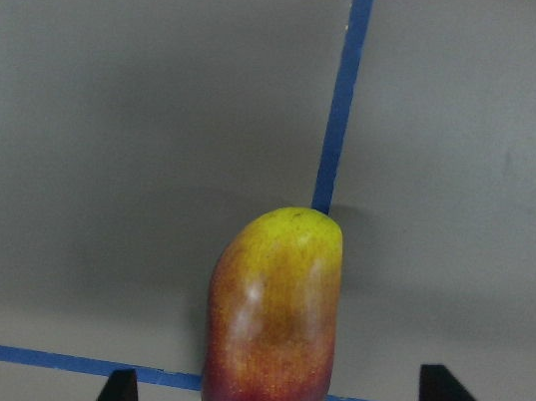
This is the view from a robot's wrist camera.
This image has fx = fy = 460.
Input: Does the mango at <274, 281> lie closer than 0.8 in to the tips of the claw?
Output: Nope.
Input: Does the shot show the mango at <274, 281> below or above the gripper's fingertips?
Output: Above.
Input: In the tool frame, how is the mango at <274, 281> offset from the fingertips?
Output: Right 0.1 in / up 0.9 in / forward 1.4 in.
